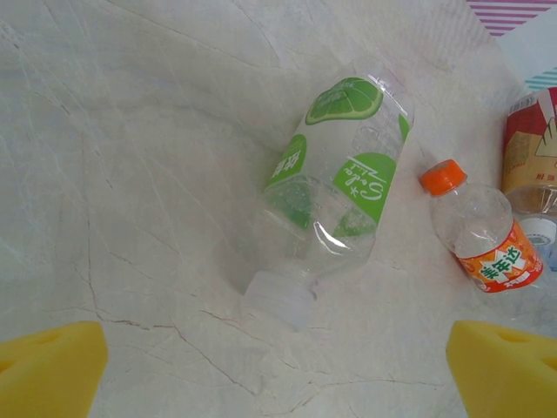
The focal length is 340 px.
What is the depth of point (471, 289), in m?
0.314
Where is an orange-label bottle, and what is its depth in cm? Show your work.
Pixel: (511, 266)
Edge pixels: (476, 283), (532, 245)
Span in the image = √((532 - 476)² + (283 - 245)²) = 68 px
Physical span ≈ 5.2 cm
Depth = focal length · physical span / span in the image = 340 · 5.2 / 68 = 26.0 cm
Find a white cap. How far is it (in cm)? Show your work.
Pixel: (273, 293)
Edge pixels: (249, 286), (310, 310)
Span in the image = √((310 - 249)² + (310 - 286)²) = 66 px
Physical span ≈ 3.1 cm
Depth = focal length · physical span / span in the image = 340 · 3.1 / 66 = 16.0 cm
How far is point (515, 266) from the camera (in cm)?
26.5
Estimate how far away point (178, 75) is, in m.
0.191
